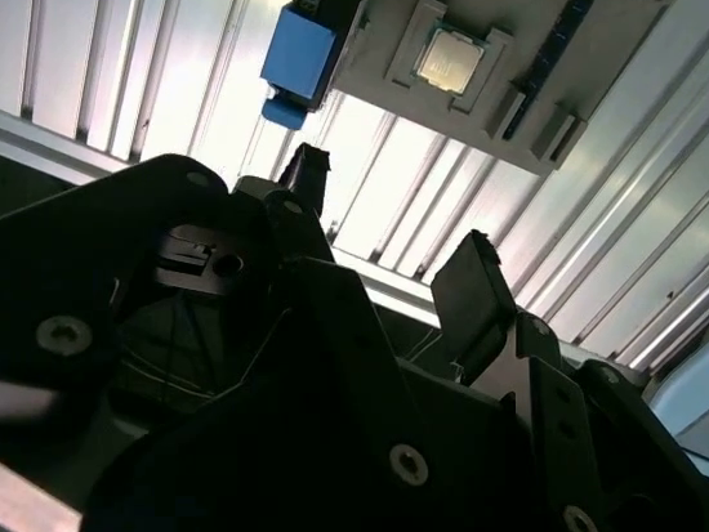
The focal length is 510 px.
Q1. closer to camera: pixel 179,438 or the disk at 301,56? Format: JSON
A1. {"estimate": "pixel 179,438"}

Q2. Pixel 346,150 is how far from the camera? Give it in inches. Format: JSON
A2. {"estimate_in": 14.5}

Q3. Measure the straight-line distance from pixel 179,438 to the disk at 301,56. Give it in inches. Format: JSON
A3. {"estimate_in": 6.1}

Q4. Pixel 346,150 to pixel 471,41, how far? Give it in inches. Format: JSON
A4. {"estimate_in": 4.5}

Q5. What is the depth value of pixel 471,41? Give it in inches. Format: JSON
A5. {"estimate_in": 12.0}

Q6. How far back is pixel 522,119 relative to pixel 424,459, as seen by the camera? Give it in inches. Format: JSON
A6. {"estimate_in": 9.8}

